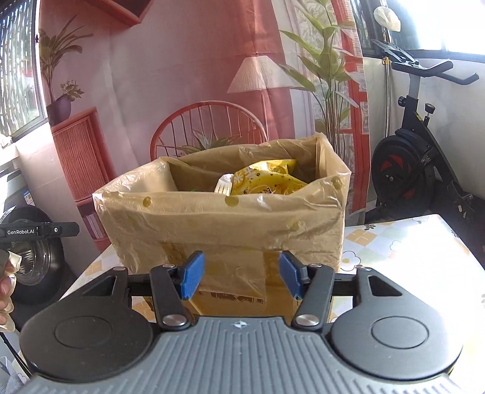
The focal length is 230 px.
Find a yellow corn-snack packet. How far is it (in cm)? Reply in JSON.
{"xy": [270, 177], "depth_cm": 27.5}
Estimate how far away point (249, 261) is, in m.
0.205
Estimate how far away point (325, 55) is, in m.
0.680
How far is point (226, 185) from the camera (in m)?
0.293
